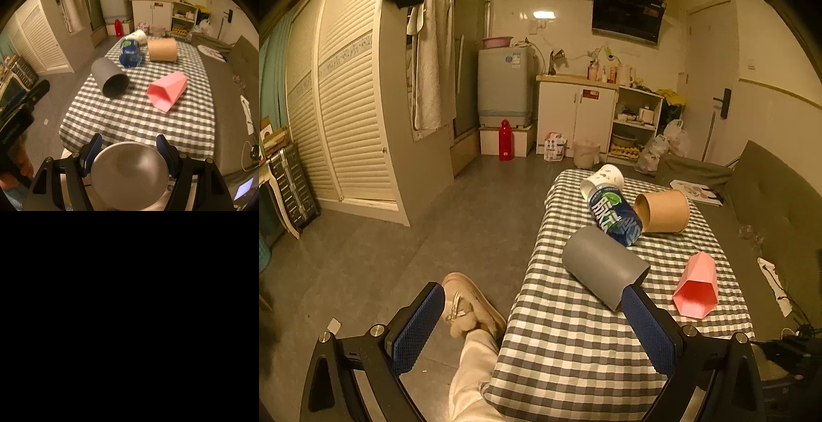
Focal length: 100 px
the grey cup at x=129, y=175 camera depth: 8.5 cm
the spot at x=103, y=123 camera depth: 21.8 cm
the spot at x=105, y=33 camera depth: 154.8 cm
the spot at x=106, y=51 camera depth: 128.8 cm
